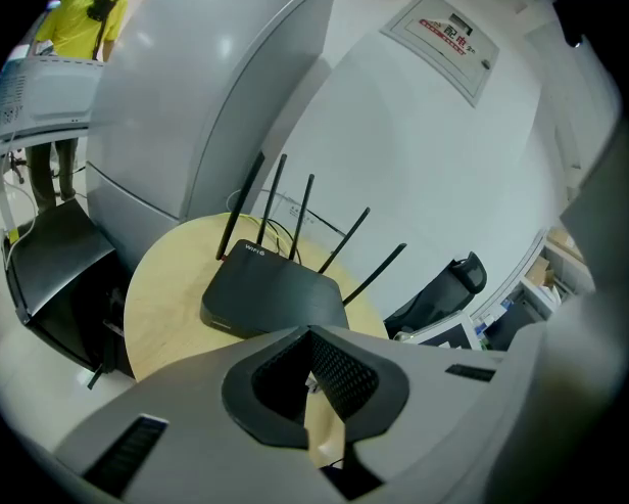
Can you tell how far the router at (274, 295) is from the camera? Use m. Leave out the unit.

0.238

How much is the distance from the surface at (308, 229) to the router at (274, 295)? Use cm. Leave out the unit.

40.7

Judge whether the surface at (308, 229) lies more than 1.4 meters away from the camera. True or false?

False.

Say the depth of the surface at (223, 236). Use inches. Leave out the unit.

9.3

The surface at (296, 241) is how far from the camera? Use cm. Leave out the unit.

33.3

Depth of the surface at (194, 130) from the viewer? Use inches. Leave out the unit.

8.2

